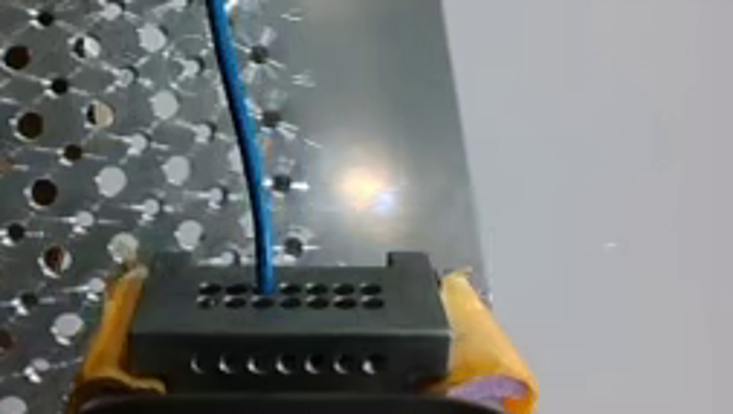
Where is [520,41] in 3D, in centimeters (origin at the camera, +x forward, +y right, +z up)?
(29.8, 5.1, 5.5)

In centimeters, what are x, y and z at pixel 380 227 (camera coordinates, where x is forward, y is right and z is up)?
(27.5, 0.4, -0.6)

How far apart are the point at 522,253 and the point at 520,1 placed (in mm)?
85

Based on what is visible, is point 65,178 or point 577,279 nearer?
point 65,178

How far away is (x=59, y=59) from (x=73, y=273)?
0.204 ft

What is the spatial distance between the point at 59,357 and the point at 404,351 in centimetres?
17.0

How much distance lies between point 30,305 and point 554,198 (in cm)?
17.5

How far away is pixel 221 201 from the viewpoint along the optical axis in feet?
0.85

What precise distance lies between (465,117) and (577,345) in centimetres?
9.0

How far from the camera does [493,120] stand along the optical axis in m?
0.30

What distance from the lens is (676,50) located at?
317 millimetres

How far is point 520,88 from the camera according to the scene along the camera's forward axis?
0.30 metres

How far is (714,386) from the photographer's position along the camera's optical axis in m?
0.33

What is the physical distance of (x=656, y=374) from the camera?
32.4 centimetres

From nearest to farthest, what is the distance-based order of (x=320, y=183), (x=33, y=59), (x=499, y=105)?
(x=33, y=59) < (x=320, y=183) < (x=499, y=105)

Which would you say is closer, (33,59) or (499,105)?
(33,59)

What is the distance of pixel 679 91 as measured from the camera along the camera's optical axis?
319 mm

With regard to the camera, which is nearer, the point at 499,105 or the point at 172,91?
the point at 172,91

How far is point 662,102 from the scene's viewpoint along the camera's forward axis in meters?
0.32

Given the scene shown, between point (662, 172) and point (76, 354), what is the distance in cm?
20.7

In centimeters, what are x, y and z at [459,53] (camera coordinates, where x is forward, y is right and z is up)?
(29.1, 3.0, 5.1)

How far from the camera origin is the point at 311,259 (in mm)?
269

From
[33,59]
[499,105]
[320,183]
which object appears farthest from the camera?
[499,105]
